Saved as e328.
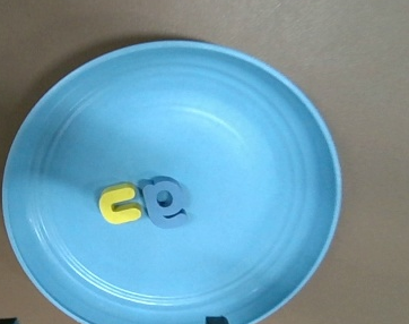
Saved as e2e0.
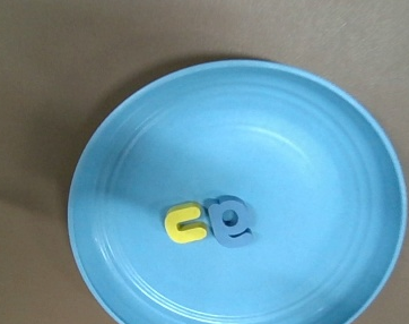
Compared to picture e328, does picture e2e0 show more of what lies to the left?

yes

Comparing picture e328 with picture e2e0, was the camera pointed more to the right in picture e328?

yes

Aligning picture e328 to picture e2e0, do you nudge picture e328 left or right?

right

